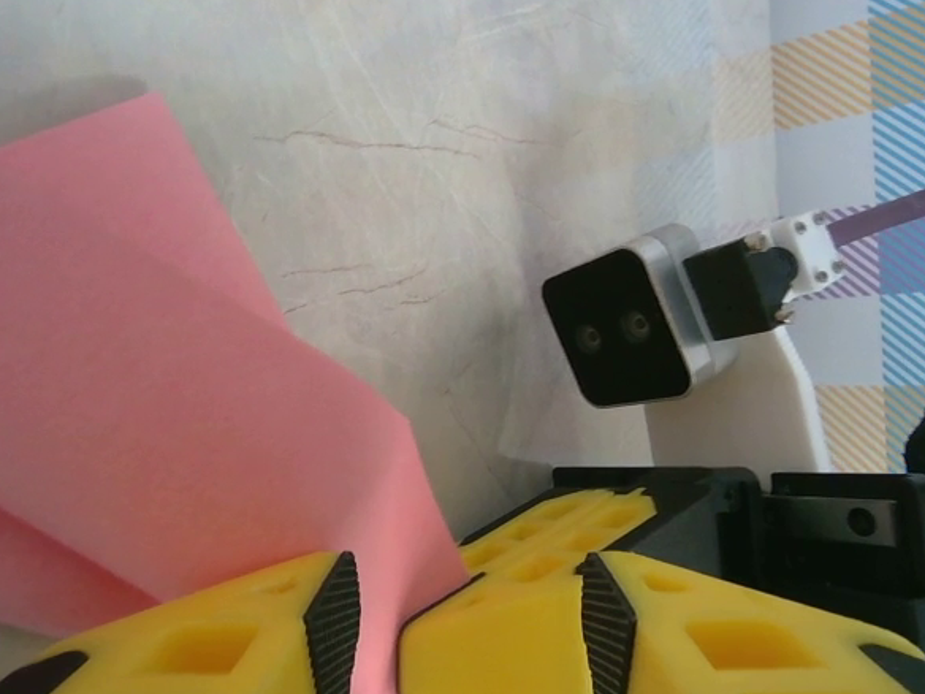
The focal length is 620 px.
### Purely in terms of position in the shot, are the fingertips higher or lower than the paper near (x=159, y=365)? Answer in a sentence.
In the shot, the fingertips appear lower than the paper near (x=159, y=365).

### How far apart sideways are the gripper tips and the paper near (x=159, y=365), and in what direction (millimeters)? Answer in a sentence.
Lining my fingers up with the paper near (x=159, y=365) takes a sideways move of 47 mm left.

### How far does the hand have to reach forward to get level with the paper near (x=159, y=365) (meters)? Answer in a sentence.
The paper near (x=159, y=365) lies ahead of the gripper tips, along the gripper axis, by 0.016 m.

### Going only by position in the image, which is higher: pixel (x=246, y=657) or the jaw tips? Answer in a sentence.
The jaw tips are higher in the image.

